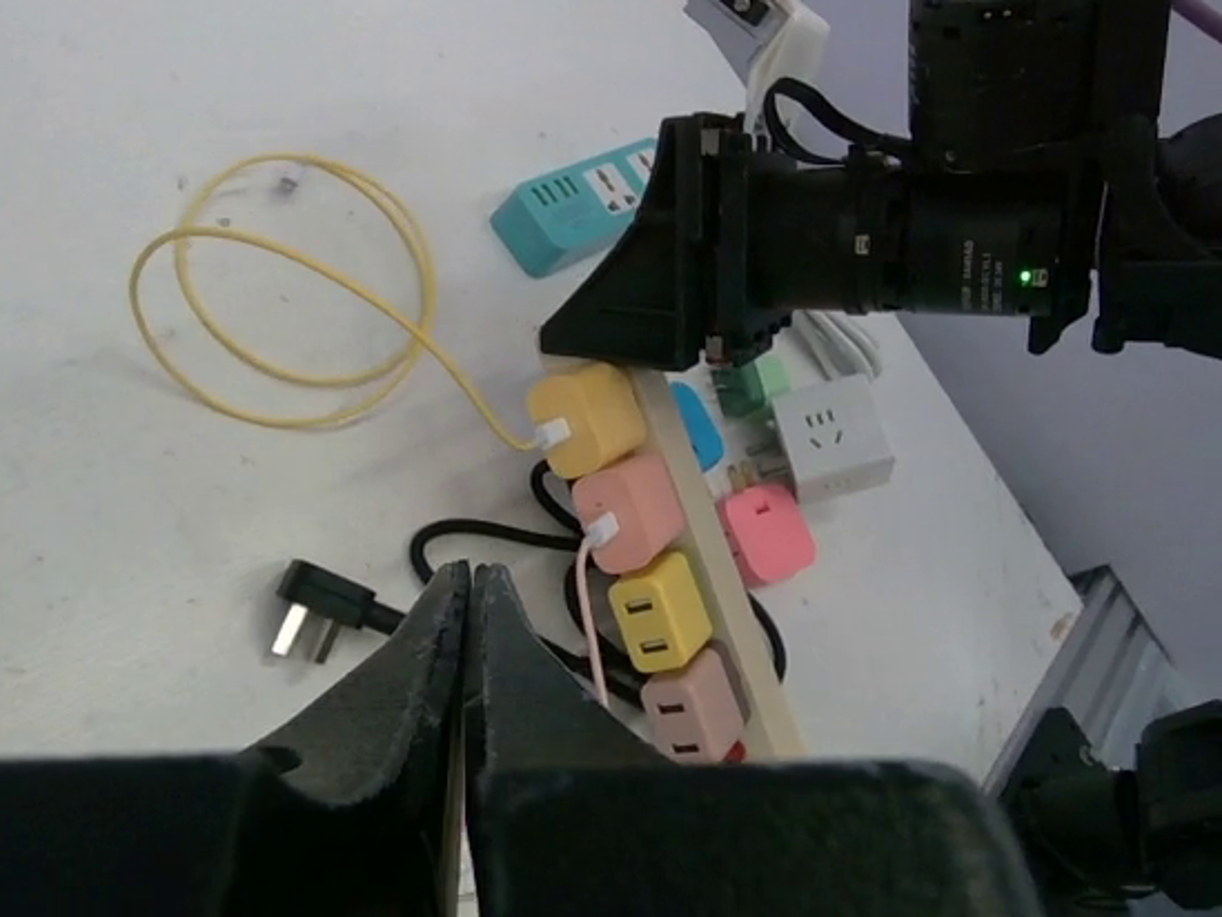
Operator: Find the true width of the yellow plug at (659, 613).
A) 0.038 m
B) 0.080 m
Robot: A
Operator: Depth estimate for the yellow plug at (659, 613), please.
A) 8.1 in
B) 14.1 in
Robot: B
